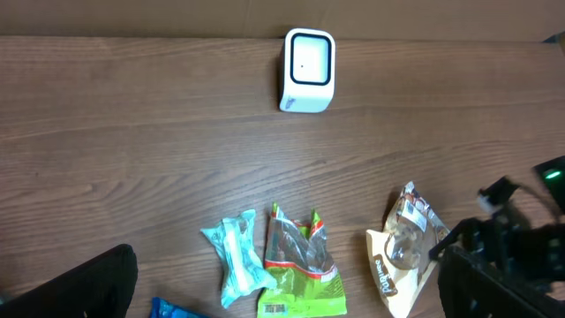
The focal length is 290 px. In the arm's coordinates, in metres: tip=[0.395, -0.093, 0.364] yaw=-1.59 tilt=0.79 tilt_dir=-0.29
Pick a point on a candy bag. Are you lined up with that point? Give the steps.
Candy bag: at (230, 237)
Where the gripper would land if lowered vertically: (221, 250)
Error right in the picture: about 0.011 m
Error up in the picture: about 0.018 m
Picture right, in the arm's axes = (cos(yaw), sin(yaw)) = (cos(-1.59), sin(-1.59)) = (-0.019, -1.000)
Picture up, in the arm's axes = (-sin(yaw), cos(yaw)) = (1.000, -0.019)
Move = error right * picture right + error up * picture up = 0.011 * (-0.019, -1.000) + 0.018 * (1.000, -0.019) = (0.018, -0.011) m
New position = tip + move = (0.395, -0.093) + (0.018, -0.011) = (0.413, -0.104) m
Length of the move = sqrt(0.018^2 + (-0.011)^2) = 0.021 m
Lined up (within 0.02 m)? 0.021 >= 0.02, so no
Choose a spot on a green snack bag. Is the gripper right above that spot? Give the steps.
Green snack bag: at (306, 295)
Where the gripper would land if lowered vertically: (221, 250)
Error right in the picture: about 0.129 m
Error up in the picture: about -0.065 m
Picture right, in the arm's axes = (cos(yaw), sin(yaw)) = (cos(-1.59), sin(-1.59)) = (-0.019, -1.000)
Picture up, in the arm's axes = (-sin(yaw), cos(yaw)) = (1.000, -0.019)
Move = error right * picture right + error up * picture up = 0.129 * (-0.019, -1.000) + (-0.065) * (1.000, -0.019) = (-0.067, -0.128) m
New position = tip + move = (0.395, -0.093) + (-0.067, -0.128) = (0.328, -0.221) m
Length of the move = sqrt((-0.067)^2 + (-0.128)^2) = 0.144 m
Lined up (within 0.02 m)? 0.144 >= 0.02, so no
